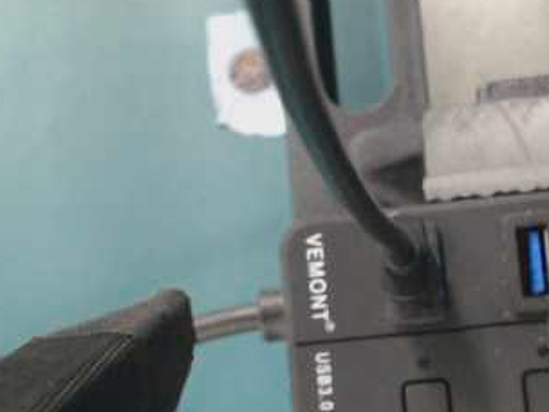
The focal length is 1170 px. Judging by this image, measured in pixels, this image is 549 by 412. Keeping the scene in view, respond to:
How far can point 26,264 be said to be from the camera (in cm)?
27.6

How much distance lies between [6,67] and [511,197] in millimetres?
137

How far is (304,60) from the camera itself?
3.56 inches

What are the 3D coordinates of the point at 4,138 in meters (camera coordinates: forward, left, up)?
(0.283, 0.063, 0.016)

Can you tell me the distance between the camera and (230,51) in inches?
10.91

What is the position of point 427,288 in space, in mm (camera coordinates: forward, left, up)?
(188, -25, -13)

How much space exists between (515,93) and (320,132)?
0.115 m

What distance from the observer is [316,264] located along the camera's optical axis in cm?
20.6

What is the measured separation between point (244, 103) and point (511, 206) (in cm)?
9.0

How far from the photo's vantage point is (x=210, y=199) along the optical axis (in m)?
0.271

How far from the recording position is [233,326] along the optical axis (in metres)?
0.216

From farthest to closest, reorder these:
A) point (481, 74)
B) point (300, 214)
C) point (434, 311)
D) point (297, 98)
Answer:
point (300, 214), point (481, 74), point (434, 311), point (297, 98)

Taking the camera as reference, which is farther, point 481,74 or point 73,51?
point 73,51

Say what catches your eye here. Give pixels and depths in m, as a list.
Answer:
- USB plug (414, 279): 0.180 m

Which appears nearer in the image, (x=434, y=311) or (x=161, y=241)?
(x=434, y=311)

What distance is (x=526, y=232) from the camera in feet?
0.657

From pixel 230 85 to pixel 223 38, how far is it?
0.011 metres

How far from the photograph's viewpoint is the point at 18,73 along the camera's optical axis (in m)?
0.286
